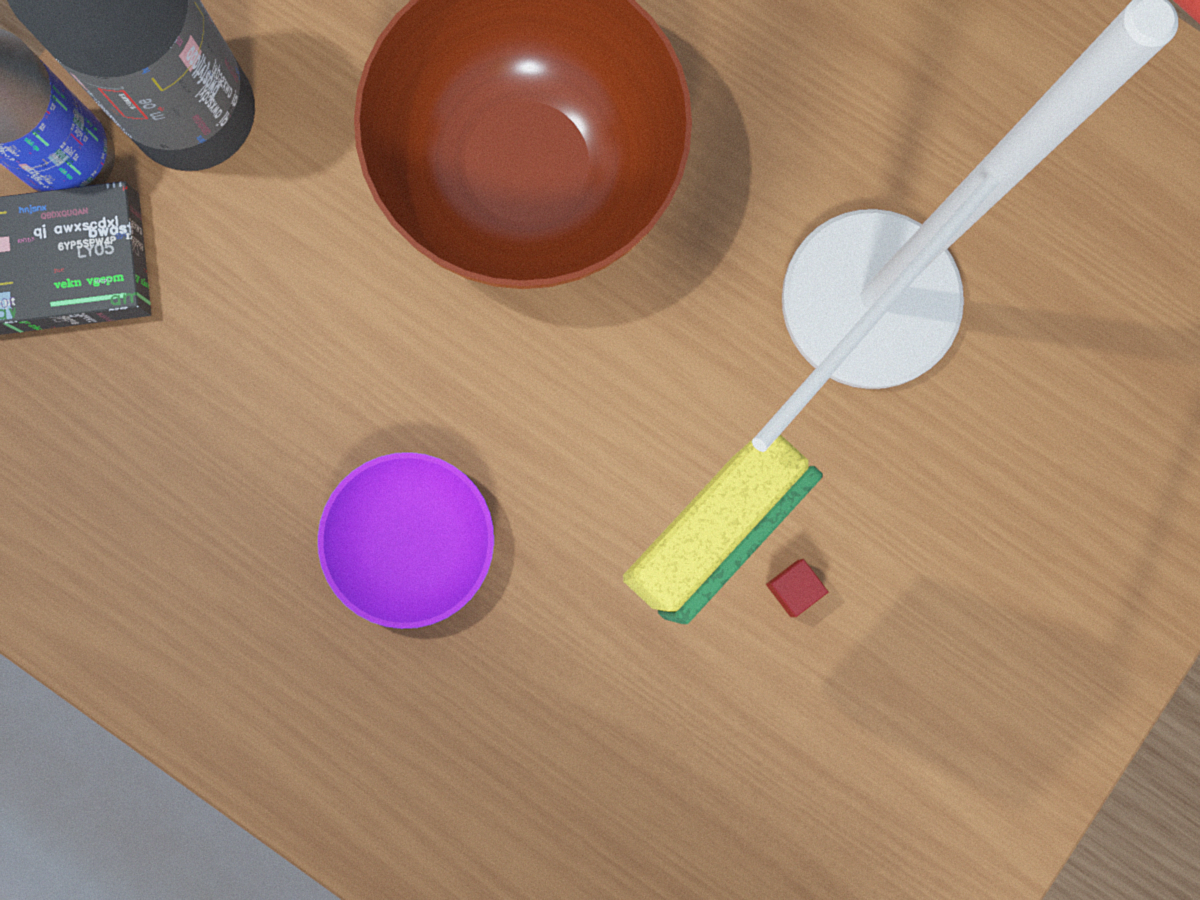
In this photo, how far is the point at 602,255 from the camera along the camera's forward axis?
795 mm

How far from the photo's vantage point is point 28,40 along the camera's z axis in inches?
71.11

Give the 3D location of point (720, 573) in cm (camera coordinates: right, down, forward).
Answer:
(4.2, 4.4, 50.2)

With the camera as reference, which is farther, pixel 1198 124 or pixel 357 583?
pixel 1198 124

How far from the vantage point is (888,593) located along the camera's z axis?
819 millimetres

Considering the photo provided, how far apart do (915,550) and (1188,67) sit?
0.34 m

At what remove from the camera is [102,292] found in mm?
799

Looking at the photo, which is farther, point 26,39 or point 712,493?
point 26,39

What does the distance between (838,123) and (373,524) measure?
0.36 m

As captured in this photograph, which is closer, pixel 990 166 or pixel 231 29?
pixel 990 166

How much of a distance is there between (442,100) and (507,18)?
0.196 feet

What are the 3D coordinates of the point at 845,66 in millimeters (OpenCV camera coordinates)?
(147, -229, 852)

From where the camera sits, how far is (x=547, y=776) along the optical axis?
803mm

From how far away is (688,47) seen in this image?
0.85m

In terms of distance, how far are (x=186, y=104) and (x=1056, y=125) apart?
1.484ft

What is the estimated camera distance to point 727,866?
31.49 inches

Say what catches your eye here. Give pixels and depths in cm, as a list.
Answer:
- cube (797, 588): 79.4 cm
- bowl (405, 540): 81.1 cm

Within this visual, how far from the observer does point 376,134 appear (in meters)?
0.79
